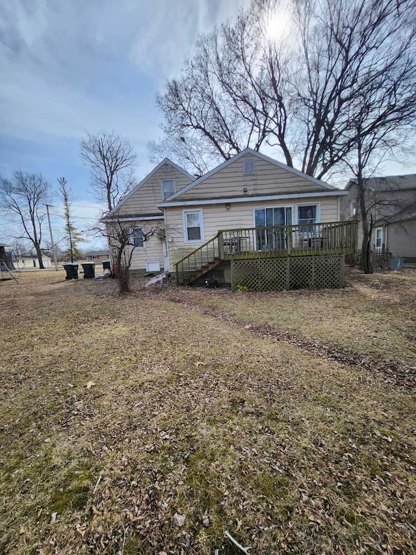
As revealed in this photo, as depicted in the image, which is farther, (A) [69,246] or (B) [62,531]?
(A) [69,246]

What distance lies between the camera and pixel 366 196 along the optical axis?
1959 cm

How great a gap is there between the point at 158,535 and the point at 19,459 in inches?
60.3

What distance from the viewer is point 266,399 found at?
2.86m

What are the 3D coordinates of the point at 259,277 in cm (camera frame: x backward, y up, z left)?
(-964, 0, -213)

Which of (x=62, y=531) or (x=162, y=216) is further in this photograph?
(x=162, y=216)

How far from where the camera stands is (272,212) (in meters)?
11.1

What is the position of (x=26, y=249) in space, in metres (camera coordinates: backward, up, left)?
(-62.19, 7.53, 48.92)

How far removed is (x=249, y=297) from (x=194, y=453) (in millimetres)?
6712

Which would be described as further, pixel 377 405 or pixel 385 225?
pixel 385 225

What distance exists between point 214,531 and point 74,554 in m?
0.88

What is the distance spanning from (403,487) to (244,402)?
149cm

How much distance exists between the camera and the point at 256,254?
9.47 meters

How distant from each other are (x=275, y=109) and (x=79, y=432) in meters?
22.6

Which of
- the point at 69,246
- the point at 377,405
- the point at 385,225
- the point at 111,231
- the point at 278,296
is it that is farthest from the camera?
the point at 69,246

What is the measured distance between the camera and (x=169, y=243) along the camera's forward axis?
37.2 feet

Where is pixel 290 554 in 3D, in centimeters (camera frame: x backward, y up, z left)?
(-140, -167, -50)

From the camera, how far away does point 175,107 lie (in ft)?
64.5

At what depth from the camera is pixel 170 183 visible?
1620 cm

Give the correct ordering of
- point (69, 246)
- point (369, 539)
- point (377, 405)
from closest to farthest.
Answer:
point (369, 539), point (377, 405), point (69, 246)

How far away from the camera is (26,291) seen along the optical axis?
11.8m

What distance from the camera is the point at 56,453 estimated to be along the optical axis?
218cm

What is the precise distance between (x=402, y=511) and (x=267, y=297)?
6.89 meters
